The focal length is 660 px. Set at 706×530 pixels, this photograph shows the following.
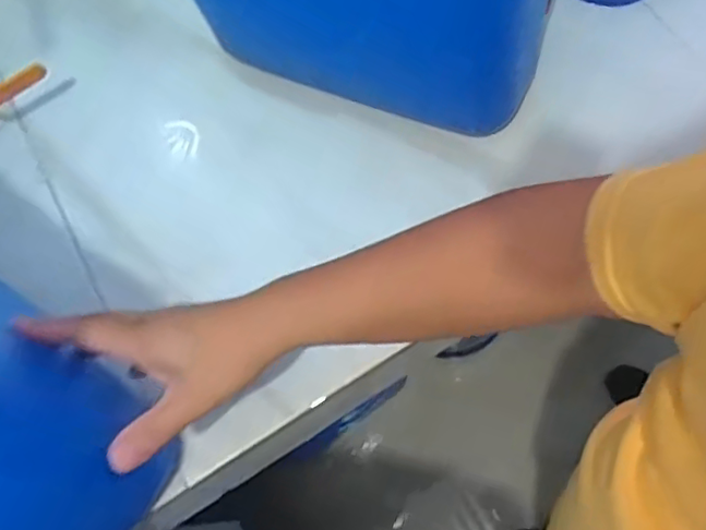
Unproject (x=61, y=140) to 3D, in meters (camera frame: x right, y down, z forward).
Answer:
(-0.281, -0.126, 0.698)

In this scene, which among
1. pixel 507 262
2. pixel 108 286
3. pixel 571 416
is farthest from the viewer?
pixel 571 416

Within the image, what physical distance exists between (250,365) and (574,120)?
379mm

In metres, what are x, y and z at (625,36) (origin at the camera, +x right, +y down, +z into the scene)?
(0.276, -0.233, 0.627)

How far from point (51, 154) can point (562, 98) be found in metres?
0.501

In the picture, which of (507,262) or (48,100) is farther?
(48,100)

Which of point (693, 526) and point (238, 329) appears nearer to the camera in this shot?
point (693, 526)

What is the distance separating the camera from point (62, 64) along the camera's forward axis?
0.722 metres

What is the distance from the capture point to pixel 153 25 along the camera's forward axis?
0.738 m

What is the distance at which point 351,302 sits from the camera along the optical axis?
0.452 metres

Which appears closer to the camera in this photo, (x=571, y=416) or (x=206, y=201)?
(x=206, y=201)

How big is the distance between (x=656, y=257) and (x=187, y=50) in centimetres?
55.1

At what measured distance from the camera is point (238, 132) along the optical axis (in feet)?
2.208

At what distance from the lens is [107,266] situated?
655 millimetres

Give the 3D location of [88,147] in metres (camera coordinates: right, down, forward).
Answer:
(-0.254, -0.118, 0.693)

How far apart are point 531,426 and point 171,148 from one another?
1283 millimetres

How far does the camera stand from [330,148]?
64.4cm

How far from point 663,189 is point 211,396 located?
314mm

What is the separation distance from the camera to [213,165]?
67.5 cm

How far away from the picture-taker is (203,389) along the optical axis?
1.514 feet

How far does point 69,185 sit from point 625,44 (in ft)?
1.858

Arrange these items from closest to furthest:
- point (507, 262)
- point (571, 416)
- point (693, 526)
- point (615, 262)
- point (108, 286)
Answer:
point (693, 526) → point (615, 262) → point (507, 262) → point (108, 286) → point (571, 416)

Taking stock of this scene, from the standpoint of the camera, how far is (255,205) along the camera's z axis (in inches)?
25.98
